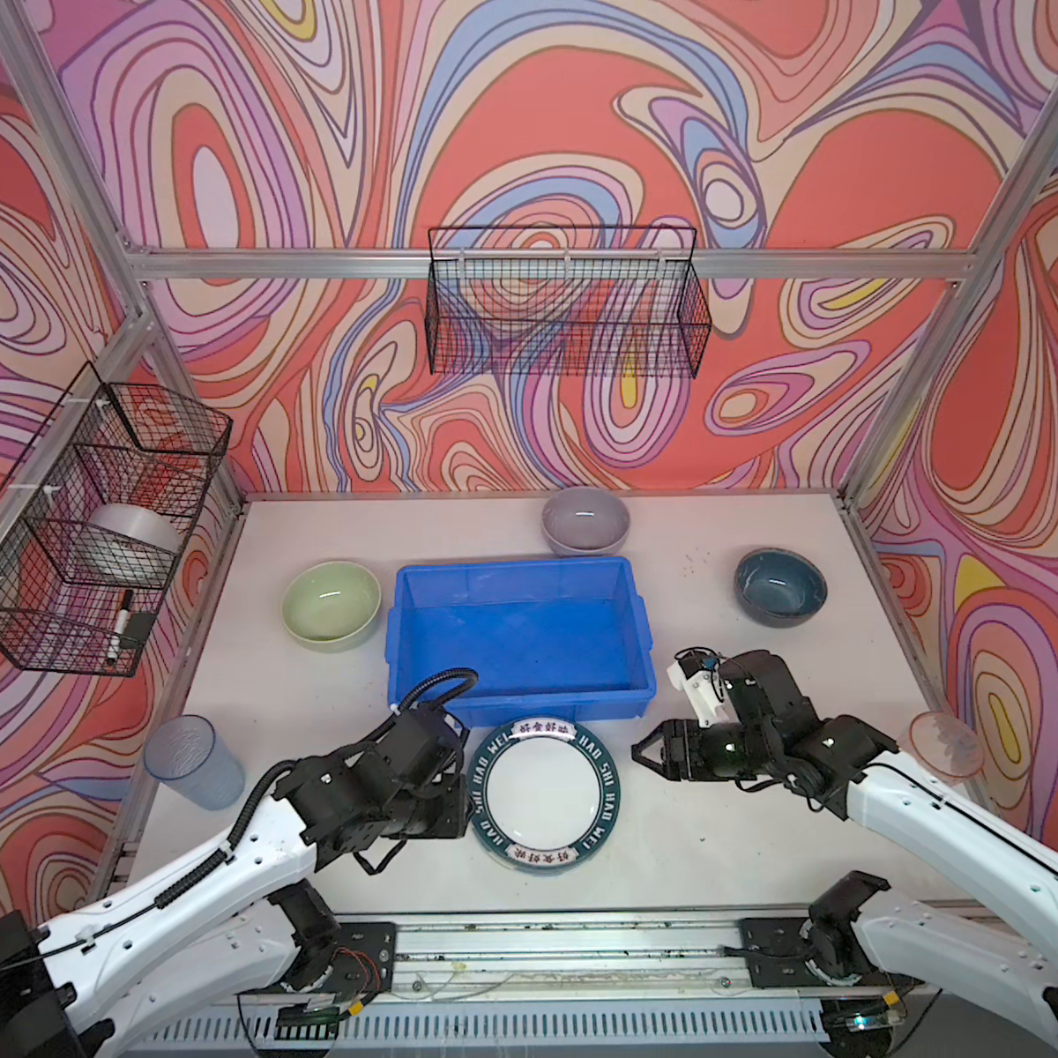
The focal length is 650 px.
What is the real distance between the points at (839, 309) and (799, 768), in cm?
76.3
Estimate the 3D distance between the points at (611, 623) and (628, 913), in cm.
43.4
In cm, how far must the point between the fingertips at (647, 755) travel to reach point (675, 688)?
10.0
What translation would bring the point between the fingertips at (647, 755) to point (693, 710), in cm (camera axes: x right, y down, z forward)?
3.8, -7.3, -7.0
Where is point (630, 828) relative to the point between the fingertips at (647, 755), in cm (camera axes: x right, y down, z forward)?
-1.4, 10.8, 3.9
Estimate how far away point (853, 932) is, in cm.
63.8
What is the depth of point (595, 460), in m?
1.24
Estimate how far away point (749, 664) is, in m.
0.66
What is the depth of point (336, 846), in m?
0.55
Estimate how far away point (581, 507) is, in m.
1.17
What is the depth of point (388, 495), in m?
1.27
